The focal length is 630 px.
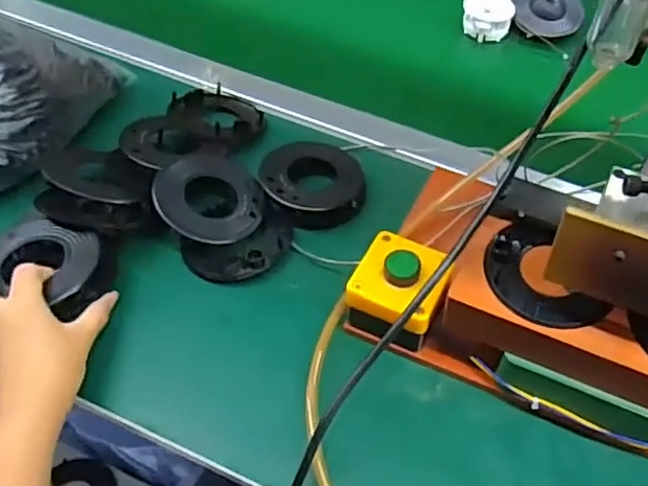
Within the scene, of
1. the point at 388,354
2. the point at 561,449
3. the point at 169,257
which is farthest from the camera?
the point at 169,257

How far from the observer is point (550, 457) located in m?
0.440

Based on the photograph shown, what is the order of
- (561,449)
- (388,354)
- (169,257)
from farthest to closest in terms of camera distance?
(169,257) > (388,354) > (561,449)

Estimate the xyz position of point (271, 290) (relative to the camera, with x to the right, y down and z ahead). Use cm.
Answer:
(-4.2, 4.3, 57.4)

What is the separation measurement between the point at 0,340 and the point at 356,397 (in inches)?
9.84

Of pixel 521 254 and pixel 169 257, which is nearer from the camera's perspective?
pixel 521 254

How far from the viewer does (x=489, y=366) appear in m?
0.469

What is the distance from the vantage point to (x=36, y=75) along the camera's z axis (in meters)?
0.598

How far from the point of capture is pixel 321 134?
0.680 metres

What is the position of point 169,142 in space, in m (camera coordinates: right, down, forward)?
(-0.147, -0.100, 0.654)

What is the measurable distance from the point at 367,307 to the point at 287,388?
12.3 centimetres

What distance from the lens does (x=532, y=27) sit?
780mm

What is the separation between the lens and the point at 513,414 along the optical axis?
46.0 centimetres

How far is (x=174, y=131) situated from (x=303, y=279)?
0.214m

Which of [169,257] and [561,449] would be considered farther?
[169,257]

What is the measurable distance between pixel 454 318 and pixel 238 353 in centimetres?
20.0

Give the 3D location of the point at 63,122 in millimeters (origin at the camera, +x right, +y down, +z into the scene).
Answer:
(-241, -114, 637)

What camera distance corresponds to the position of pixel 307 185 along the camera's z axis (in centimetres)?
60.2

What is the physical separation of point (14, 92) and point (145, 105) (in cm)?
14.5

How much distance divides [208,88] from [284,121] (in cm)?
9.2

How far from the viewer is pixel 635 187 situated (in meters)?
0.335

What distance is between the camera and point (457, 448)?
462 millimetres
